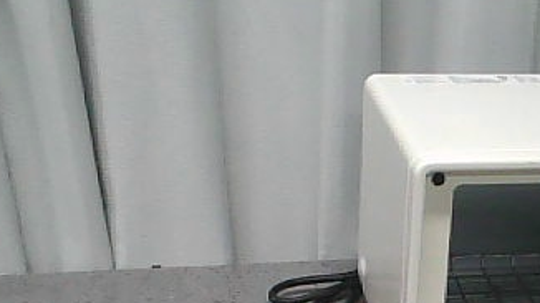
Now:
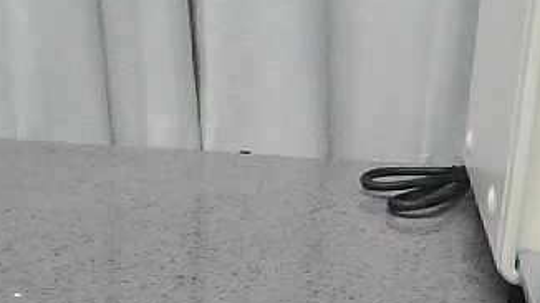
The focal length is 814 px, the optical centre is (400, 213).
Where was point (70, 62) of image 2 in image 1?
out of view
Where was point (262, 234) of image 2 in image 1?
out of view
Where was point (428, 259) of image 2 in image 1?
out of view
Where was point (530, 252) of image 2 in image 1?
out of view
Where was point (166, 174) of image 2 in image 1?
out of view
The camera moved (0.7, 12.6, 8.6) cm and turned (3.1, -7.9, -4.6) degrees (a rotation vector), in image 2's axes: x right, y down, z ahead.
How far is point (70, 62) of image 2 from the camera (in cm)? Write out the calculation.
Same point in image 1: out of view, so can't triangulate
Estimated depth ≈ 65.6 cm
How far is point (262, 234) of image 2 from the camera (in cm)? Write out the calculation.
Same point in image 1: out of view, so can't triangulate
Estimated depth ≈ 52.8 cm
